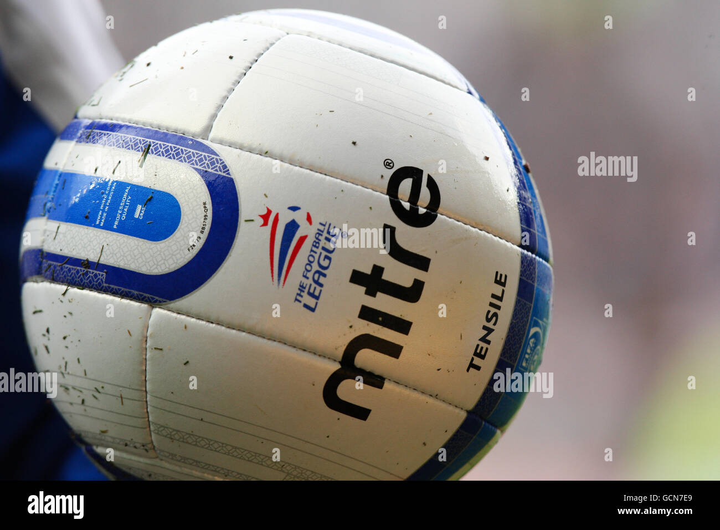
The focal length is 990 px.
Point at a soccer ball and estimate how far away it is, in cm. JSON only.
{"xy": [287, 258], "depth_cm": 39.3}
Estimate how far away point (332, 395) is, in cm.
40.1
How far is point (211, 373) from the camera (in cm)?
40.0
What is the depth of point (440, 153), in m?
0.418
